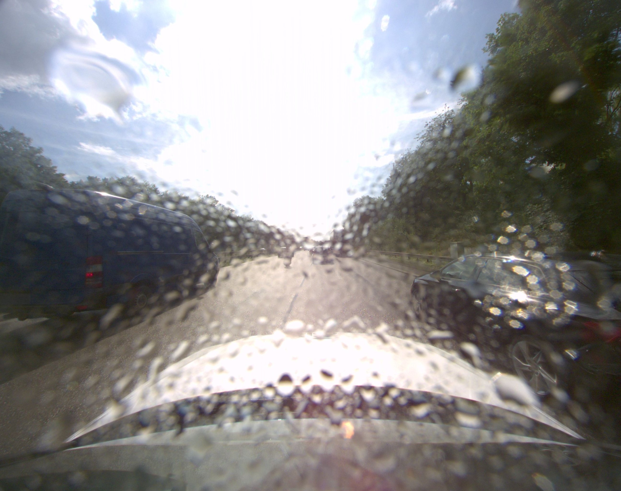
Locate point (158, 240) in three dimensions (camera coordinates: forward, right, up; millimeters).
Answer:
(5867, -3951, 98)

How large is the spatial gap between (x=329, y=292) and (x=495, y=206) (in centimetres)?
1900

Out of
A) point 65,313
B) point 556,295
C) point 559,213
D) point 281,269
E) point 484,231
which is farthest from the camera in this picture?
point 484,231

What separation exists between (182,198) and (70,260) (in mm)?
69087

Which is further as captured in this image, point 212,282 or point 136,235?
point 212,282

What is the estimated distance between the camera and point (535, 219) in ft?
43.4

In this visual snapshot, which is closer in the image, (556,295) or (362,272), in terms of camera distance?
(556,295)

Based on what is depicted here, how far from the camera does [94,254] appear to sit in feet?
13.5

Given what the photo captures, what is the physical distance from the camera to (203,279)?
8.05m

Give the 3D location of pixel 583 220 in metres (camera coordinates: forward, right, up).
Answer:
(10.37, 11.98, 1.04)

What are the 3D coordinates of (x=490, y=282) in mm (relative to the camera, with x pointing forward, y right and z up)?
(3206, 2428, -514)

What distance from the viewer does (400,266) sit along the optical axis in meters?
16.5

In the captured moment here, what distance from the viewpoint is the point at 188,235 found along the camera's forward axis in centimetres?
718

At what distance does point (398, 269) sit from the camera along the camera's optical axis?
1474 centimetres

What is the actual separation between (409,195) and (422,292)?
106ft

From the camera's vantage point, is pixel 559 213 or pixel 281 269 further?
pixel 281 269

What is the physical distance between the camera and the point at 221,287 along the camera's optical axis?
890cm

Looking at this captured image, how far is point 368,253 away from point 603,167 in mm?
29589

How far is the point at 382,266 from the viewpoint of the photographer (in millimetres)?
16514

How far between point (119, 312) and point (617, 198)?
723 inches

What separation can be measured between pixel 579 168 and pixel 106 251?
1838 centimetres

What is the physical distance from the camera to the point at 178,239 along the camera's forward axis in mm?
6676

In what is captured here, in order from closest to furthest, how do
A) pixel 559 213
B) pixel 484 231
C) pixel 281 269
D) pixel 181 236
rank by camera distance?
pixel 181 236 < pixel 559 213 < pixel 281 269 < pixel 484 231
